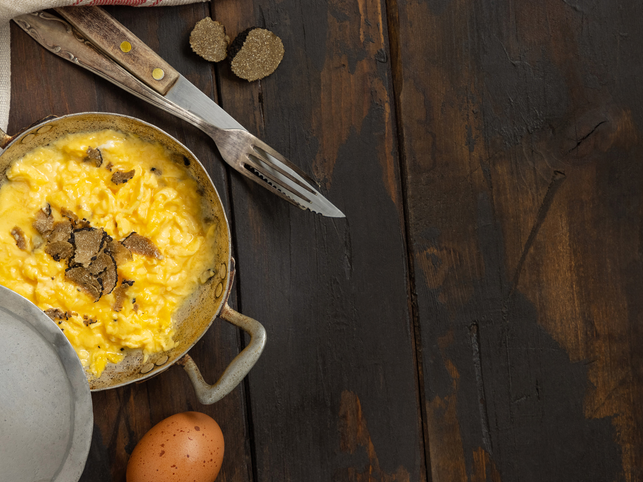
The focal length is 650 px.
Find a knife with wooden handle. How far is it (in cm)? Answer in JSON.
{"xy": [169, 95], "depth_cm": 37.5}
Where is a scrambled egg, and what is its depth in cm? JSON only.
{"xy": [118, 216], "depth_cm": 36.9}
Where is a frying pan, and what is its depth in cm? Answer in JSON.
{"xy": [183, 316], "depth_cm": 38.3}
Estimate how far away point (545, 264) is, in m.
0.401
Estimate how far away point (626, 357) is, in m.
0.401
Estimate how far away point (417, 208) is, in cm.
39.9
